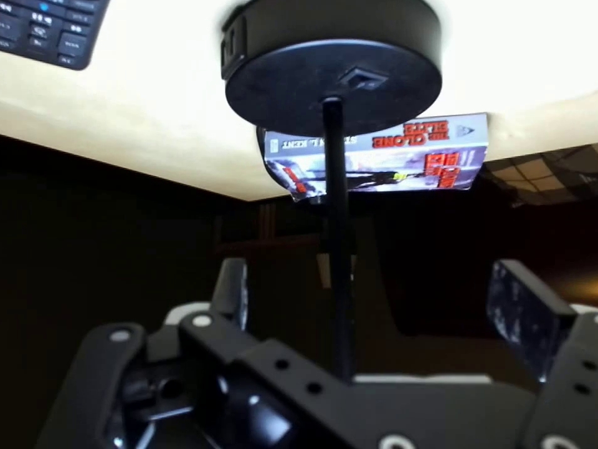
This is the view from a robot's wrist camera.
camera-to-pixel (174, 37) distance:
247 millimetres
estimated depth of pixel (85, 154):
442 millimetres
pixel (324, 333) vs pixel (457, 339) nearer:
pixel (457, 339)
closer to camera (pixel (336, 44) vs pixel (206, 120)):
pixel (336, 44)
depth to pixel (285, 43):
204 millimetres
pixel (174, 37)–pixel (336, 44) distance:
99 millimetres
